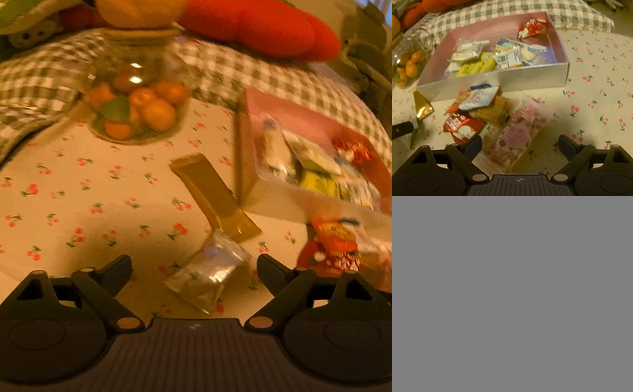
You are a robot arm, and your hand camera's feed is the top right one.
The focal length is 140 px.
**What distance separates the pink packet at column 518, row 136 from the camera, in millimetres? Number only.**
142

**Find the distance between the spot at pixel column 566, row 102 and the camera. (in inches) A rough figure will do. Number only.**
7

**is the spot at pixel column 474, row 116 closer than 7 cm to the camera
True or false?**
false

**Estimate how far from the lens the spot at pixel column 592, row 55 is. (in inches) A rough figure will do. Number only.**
9

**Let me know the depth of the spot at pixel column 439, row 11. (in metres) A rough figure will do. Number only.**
0.35

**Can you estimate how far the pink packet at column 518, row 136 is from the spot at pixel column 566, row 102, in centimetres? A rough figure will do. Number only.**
9

